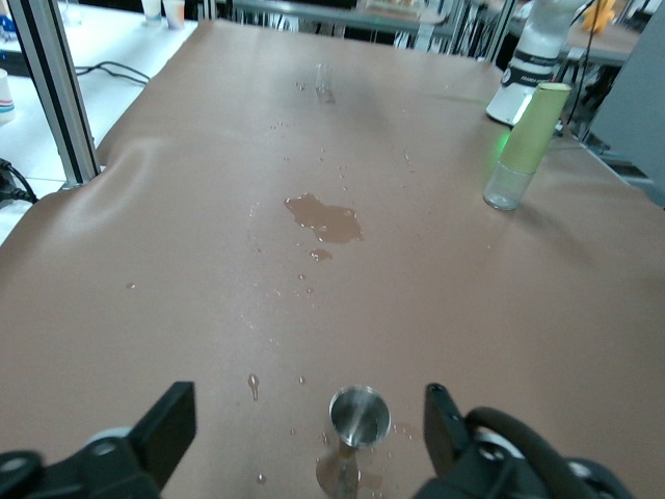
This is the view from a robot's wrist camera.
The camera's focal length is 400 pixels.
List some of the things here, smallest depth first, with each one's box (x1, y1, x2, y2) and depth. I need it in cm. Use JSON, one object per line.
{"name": "silver metal jigger", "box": [316, 386, 391, 499], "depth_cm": 31.9}
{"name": "small clear glass", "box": [483, 162, 534, 211], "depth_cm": 77.6}
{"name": "small clear glass", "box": [315, 63, 332, 93], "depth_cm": 128.9}

